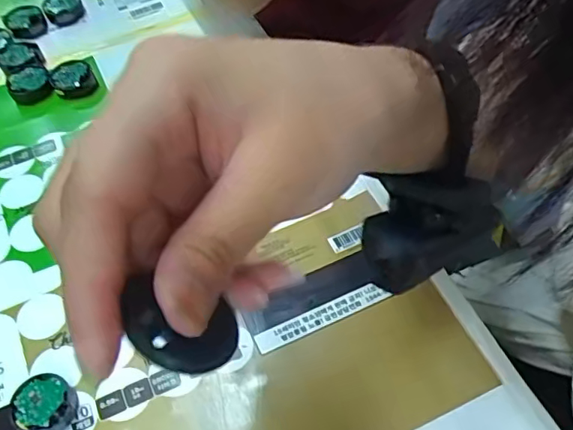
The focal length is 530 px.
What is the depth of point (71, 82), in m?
0.37
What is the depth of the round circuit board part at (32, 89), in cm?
37.7
